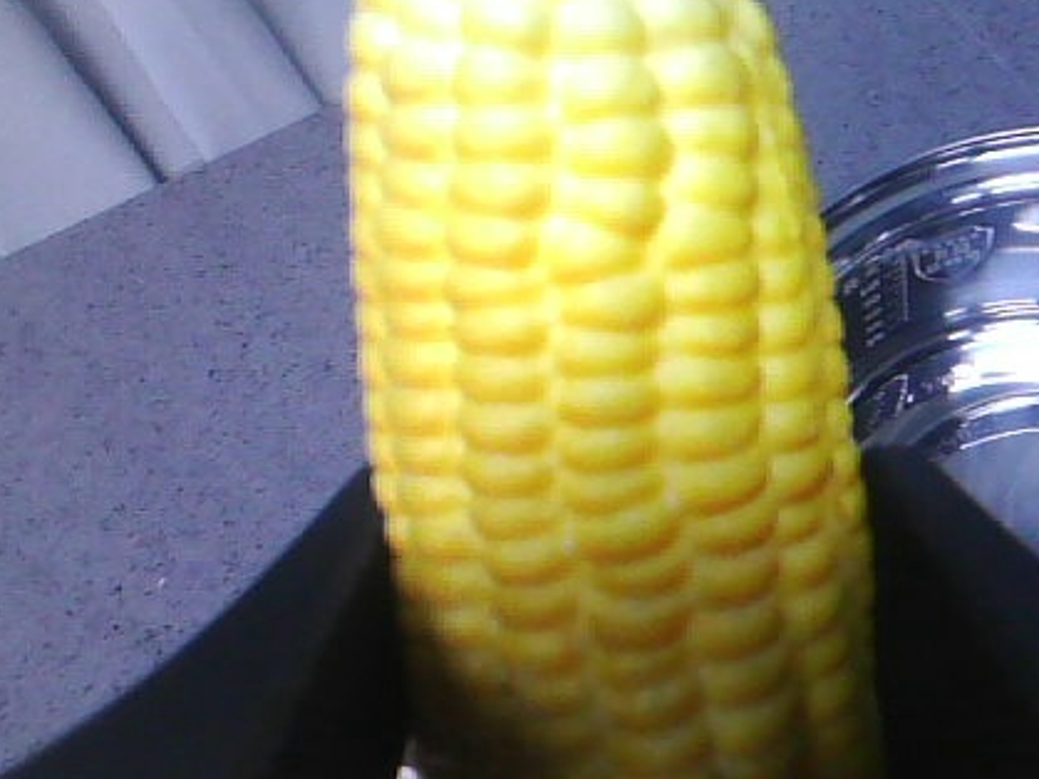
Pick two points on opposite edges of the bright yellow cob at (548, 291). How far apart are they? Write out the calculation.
Physical size ≈ 3.7 cm
Opposite edges: (361, 314), (824, 258)
Size in pixels = sqrt((824 - 361)^2 + (314 - 258)^2) = 466 px
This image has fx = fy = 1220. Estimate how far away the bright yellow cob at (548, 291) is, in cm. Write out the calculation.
Distance = focal length * physical size / size in pixels = 1220 * 3.7 / 466 = 9.7 cm
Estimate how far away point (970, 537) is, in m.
0.097
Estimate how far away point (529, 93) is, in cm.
8.6
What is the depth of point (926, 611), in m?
0.095
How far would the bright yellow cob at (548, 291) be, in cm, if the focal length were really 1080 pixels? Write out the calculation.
Distance = focal length * physical size / size in pixels = 1080 * 3.7 / 466 = 8.6 cm
